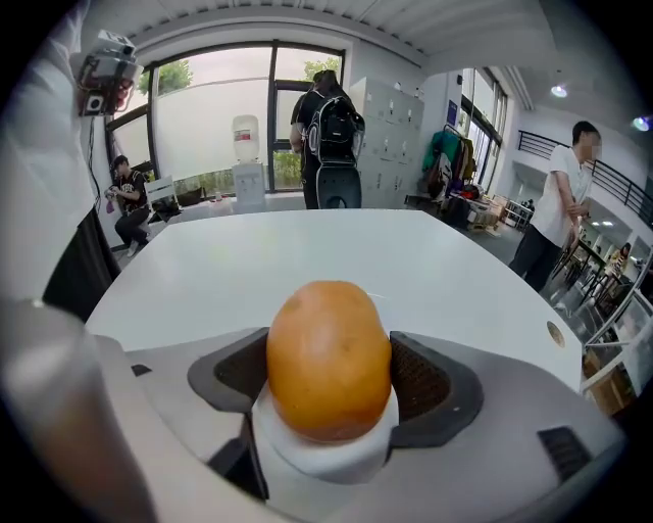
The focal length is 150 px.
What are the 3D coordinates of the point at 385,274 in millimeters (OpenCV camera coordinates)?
(94, 26, 249)

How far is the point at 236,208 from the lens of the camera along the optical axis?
1.771m

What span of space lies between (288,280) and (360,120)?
110.1cm

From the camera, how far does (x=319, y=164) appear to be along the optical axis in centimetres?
86.6

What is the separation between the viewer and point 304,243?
31.0cm

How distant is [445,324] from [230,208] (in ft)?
7.077

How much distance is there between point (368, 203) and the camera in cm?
200.9

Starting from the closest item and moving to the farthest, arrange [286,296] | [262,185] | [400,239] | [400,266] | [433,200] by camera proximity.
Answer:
[286,296]
[400,266]
[400,239]
[262,185]
[433,200]

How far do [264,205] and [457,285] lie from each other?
184.0cm

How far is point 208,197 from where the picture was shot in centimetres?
184.7

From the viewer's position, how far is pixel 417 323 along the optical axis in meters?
0.174

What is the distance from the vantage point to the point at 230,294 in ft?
0.633

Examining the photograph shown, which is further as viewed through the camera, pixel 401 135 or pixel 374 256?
pixel 401 135

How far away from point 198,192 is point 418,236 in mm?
2613

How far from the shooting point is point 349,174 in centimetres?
95.3

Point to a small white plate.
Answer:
(328,462)

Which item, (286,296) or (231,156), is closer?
(286,296)

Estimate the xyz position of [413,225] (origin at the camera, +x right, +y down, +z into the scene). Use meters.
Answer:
(0.256, -0.101, 0.427)
